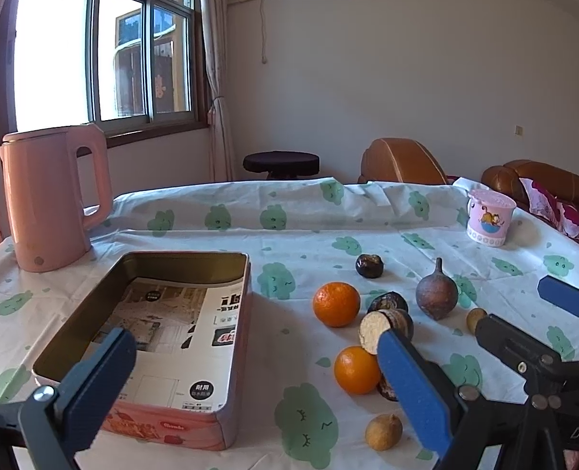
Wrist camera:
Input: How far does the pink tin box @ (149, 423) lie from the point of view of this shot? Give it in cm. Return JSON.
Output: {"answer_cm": 13.4}
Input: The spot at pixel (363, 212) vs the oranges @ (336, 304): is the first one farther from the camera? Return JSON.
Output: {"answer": true}
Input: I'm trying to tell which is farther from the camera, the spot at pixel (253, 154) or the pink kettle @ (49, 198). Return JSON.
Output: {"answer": "spot at pixel (253, 154)"}
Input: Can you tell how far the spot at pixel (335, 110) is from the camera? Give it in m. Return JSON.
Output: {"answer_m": 2.384}
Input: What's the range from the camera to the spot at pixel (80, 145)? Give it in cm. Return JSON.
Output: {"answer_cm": 34.3}
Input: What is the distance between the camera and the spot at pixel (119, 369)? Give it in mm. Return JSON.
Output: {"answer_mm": 83}
